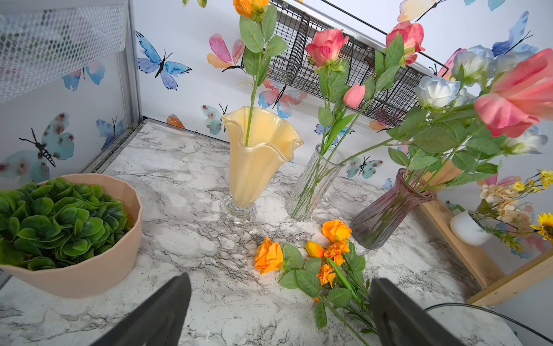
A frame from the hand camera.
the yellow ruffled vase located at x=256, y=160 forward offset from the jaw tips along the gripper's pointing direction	24 centimetres.
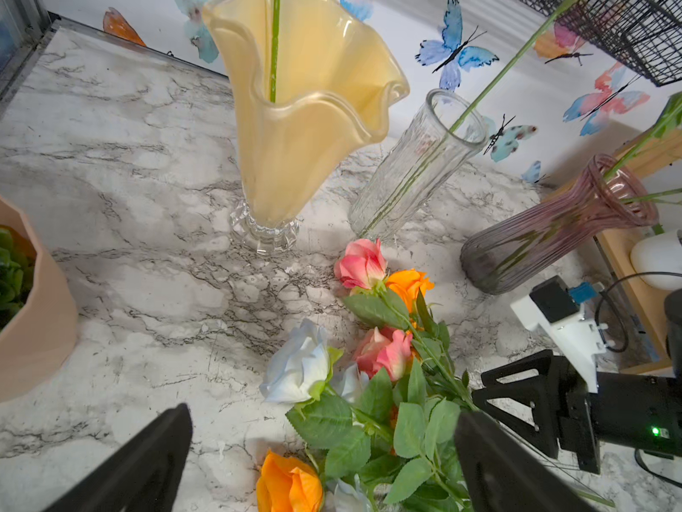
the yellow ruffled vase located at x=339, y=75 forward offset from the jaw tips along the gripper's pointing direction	23 centimetres.
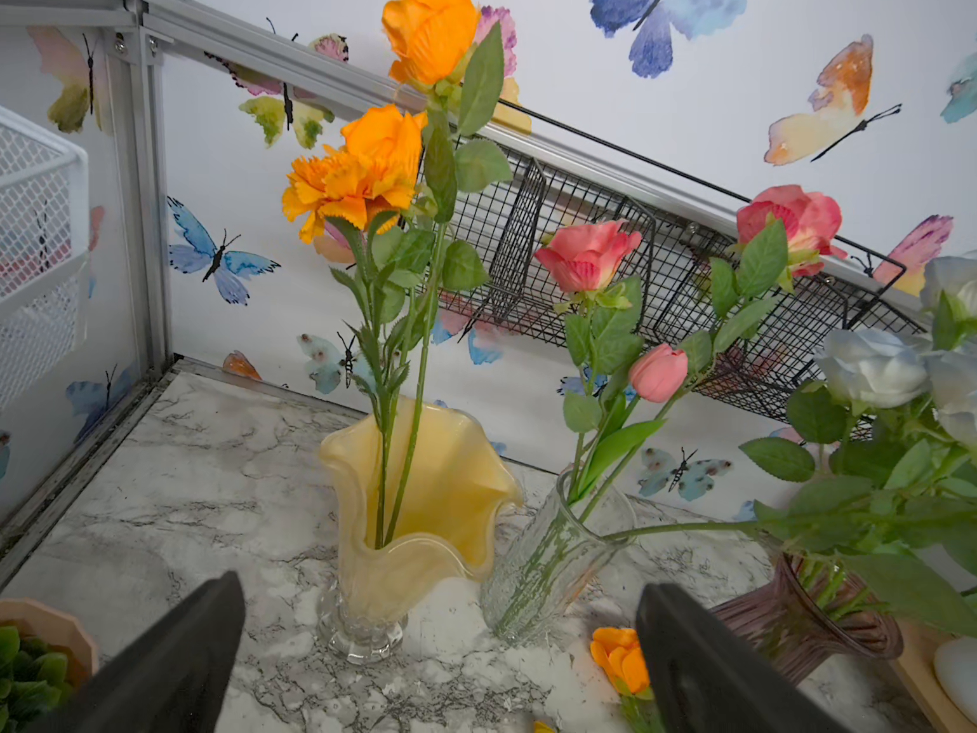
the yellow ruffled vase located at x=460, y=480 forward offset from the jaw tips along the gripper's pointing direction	20 centimetres.
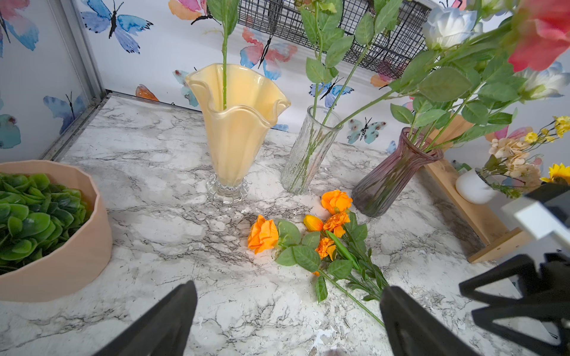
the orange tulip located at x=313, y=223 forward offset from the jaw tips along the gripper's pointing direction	28 centimetres.
